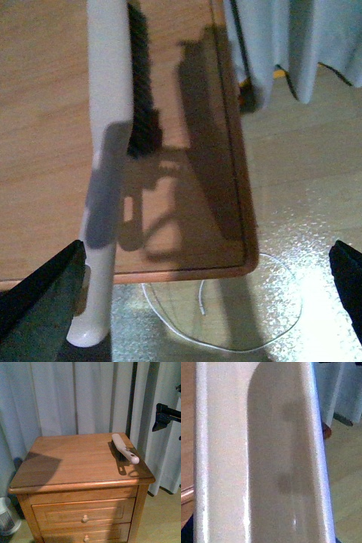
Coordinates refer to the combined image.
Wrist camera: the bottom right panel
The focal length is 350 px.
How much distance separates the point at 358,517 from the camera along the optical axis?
1160 mm

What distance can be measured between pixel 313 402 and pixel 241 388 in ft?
0.10

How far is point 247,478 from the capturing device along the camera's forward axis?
96 millimetres

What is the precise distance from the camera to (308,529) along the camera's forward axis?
7.5 cm

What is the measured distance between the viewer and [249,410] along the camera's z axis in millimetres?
103

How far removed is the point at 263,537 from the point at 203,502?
0.074 feet

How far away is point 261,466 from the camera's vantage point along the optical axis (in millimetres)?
93

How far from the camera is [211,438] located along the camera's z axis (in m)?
0.08

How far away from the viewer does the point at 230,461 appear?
92 millimetres

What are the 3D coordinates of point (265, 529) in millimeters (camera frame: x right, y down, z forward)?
(-2, 19, 88)

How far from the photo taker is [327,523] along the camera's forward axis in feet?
0.24

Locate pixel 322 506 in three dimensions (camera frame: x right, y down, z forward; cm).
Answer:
(1.0, 1.1, 7.3)

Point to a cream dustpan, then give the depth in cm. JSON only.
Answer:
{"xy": [256, 448], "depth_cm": 9.6}
